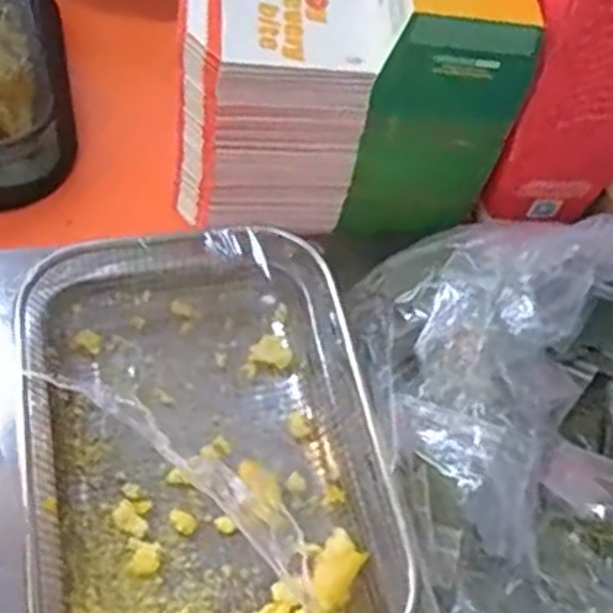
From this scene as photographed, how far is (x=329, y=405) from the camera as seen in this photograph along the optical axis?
57.5cm

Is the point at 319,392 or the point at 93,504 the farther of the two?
the point at 319,392

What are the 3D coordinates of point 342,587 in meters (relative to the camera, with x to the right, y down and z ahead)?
(0.020, 0.165, 0.509)

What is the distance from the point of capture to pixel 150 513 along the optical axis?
0.534 metres

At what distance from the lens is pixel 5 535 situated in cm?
37.2

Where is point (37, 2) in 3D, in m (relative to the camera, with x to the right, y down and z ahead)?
(-0.278, -0.314, 0.853)

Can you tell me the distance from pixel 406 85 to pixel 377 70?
0.079 feet

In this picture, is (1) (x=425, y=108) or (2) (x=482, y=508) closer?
(2) (x=482, y=508)

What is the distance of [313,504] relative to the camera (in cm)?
55.2

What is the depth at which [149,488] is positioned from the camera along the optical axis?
21.51 inches

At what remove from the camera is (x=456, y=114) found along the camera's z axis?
2.092 feet

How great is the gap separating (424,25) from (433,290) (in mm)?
179

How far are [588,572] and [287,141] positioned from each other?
0.355 m

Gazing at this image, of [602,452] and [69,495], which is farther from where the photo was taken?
[602,452]

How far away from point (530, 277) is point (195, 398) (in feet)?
0.760

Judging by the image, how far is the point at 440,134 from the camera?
0.656 m

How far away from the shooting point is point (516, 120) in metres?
0.660

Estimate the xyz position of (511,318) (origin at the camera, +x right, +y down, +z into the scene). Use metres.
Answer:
(0.114, 0.007, 0.507)

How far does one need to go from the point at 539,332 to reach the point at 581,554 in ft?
0.436

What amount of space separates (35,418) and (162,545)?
11.1 cm

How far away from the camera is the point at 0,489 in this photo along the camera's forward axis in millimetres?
364
